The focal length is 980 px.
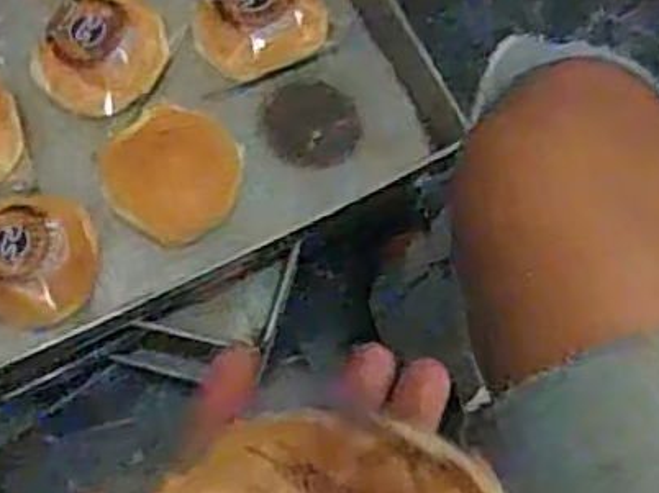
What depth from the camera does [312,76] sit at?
774mm

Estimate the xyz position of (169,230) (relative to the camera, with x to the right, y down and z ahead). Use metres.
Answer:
(-0.120, -0.012, 0.732)

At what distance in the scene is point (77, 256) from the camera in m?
0.707

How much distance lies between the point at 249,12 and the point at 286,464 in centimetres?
54.6

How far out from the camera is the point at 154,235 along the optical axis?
2.392 feet

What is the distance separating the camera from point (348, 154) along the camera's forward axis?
30.37 inches

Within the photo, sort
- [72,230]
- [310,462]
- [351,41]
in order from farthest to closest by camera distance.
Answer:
1. [351,41]
2. [72,230]
3. [310,462]

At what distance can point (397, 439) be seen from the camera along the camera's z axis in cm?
26.9

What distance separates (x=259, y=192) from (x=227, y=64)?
0.101 m

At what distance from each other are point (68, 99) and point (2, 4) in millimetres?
106

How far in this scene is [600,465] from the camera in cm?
38.1

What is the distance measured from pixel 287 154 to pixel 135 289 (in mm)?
158

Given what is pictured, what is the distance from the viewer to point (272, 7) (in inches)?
29.93

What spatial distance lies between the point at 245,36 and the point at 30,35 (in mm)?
184

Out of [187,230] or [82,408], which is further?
[82,408]

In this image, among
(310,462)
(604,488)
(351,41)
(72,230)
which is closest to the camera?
(310,462)

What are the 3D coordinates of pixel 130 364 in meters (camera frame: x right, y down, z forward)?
(-0.173, 0.102, 0.843)

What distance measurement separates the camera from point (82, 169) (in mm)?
735

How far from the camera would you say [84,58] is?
75.0 cm

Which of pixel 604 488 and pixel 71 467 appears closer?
pixel 604 488

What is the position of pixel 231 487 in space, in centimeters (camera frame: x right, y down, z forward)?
(-2.7, 6.6, 26.8)

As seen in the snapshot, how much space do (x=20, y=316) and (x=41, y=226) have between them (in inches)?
2.83
